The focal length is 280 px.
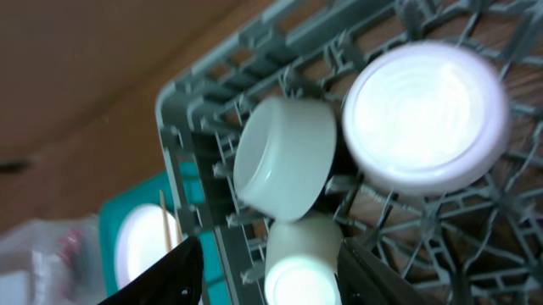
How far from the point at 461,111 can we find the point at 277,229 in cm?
17.0

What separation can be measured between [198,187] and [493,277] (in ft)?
0.952

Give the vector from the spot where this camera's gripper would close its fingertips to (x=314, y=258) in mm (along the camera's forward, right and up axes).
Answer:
(96, 32, -40)

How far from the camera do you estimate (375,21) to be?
0.283 m

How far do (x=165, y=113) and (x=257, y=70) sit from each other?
0.389ft

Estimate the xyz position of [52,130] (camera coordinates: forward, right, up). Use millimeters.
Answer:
(643, -512, 48)

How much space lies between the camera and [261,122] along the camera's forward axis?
0.236 meters

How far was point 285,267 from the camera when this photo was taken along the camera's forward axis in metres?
0.193

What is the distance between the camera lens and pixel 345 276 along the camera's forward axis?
8.5 centimetres

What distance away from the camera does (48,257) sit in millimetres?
452

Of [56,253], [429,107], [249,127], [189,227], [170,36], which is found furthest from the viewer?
[56,253]

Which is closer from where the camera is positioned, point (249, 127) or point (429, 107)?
point (429, 107)

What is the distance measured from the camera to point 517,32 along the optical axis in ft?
0.701

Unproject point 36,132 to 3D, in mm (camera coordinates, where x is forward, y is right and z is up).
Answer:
(631, -540, 43)

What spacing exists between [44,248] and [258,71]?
45.5 cm

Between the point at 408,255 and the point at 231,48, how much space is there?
0.853 feet

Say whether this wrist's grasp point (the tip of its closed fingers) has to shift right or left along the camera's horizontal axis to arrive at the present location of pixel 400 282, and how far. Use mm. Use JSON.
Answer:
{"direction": "right", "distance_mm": 31}

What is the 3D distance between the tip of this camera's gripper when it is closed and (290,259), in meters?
0.108

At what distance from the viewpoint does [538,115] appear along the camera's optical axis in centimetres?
21.5

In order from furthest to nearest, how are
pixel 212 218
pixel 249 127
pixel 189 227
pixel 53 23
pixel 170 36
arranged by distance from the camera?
pixel 170 36 → pixel 53 23 → pixel 212 218 → pixel 189 227 → pixel 249 127

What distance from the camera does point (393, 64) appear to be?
19.0 centimetres

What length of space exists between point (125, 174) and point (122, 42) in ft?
0.775

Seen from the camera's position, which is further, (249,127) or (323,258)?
(249,127)

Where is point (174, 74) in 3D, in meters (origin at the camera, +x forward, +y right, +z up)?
(0.464, -0.160, 0.131)

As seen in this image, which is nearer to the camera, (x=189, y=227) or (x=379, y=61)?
(x=379, y=61)

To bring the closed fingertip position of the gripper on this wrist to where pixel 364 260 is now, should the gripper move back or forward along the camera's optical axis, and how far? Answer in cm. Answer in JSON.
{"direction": "back", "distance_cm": 2.1}

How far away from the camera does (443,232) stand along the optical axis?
23.8 cm
